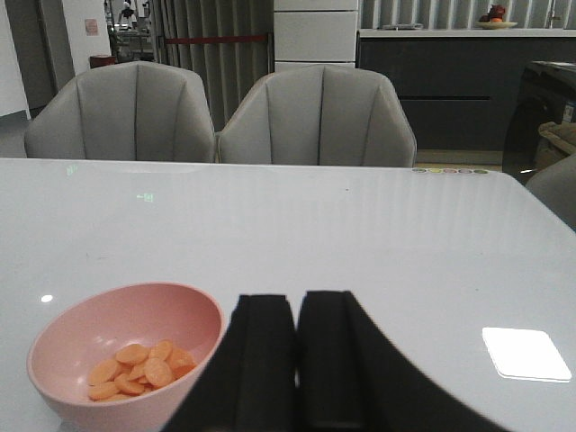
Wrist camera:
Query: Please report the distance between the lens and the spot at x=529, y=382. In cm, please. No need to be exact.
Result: Maybe 35 cm.
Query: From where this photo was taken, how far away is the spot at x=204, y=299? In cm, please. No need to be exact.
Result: Roughly 36 cm from the viewpoint.
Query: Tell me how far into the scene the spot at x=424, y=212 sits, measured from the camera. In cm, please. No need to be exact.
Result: Roughly 65 cm from the viewpoint.
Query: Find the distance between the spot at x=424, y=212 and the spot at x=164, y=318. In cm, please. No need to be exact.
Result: Estimated: 42 cm.
